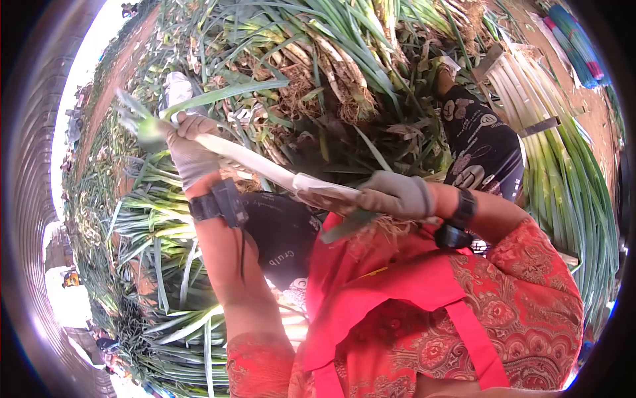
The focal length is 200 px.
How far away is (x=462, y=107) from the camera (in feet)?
1.45

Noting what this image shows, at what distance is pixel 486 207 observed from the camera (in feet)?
0.78

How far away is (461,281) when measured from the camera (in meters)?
0.20

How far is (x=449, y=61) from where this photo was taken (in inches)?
22.06

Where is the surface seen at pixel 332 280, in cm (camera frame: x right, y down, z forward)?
(1.9, 16.5, 37.4)

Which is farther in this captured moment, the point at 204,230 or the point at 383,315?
the point at 204,230

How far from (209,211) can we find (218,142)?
101 mm

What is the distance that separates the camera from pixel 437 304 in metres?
0.17

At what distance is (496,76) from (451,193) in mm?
552

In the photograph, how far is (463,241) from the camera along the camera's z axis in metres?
0.25

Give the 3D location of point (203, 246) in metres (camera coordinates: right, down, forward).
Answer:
(-0.185, 0.078, 0.269)

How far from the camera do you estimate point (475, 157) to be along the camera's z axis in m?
0.35

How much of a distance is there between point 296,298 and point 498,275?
0.36 m

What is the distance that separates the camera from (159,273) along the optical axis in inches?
23.02

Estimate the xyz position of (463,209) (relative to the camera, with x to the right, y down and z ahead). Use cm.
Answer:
(20.5, 1.9, 24.5)

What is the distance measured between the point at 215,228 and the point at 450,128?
0.65 m

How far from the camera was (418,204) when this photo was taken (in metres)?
0.25

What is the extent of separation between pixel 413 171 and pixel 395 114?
0.19m

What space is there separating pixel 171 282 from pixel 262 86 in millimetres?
915
